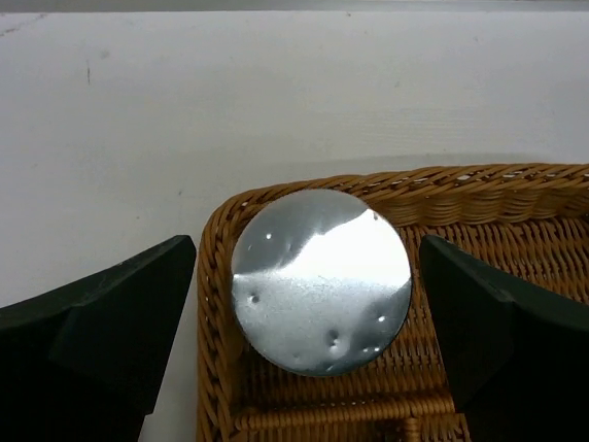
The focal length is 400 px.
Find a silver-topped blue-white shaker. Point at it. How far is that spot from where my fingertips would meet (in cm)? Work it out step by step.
Where the fingertips would meet: pixel (305, 245), depth: about 14.9 cm
Silver-topped blue-white shaker: pixel (321, 278), depth: about 12.4 cm
Ahead = object depth - fingertip depth = 12.4 - 14.9 = -2.5 cm
Right of the fingertips: about 0.6 cm
Down from the fingertips: about 0.8 cm
Total distance = sqrt(ahead^2 + right^2 + down^2) = sqrt((-2.5)^2 + 0.6^2 + 0.8^2) = 2.7 cm
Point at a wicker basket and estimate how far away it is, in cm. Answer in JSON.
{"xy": [490, 179], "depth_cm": 24.8}
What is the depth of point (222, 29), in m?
0.350
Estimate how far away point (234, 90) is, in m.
0.329
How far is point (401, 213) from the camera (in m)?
0.267
